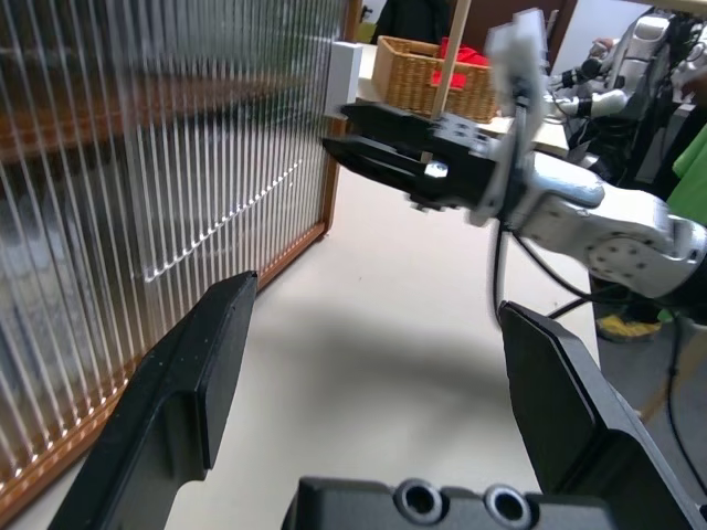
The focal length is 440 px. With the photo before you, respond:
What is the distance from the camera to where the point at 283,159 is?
0.300 meters

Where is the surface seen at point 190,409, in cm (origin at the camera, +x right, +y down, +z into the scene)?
(-2.6, 2.3, 6.8)

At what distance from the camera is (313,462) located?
0.246 metres

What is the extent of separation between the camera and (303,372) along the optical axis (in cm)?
29.8

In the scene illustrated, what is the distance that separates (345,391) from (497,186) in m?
0.164

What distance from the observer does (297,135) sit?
305 millimetres

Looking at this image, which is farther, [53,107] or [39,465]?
[39,465]

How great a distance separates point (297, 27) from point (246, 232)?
131 millimetres

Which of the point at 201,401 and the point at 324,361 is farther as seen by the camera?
the point at 324,361

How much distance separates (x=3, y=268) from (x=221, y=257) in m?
0.130

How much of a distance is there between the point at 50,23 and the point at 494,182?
0.225 meters

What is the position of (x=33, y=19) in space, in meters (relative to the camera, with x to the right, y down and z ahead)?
(-0.097, -0.075, 0.130)

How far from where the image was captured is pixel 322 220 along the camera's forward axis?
427 mm

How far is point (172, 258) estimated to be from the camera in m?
0.228

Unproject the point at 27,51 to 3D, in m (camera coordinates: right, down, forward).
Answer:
(-0.100, -0.066, 0.132)

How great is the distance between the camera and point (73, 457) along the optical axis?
209 millimetres

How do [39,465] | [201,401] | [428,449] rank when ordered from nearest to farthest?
[201,401]
[39,465]
[428,449]

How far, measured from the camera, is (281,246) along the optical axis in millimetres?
357

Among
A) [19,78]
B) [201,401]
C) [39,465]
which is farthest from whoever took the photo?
[39,465]

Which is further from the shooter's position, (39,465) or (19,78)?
(39,465)

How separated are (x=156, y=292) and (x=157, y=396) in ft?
0.576

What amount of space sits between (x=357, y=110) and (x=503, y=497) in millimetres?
266

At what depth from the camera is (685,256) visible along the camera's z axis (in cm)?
26.5
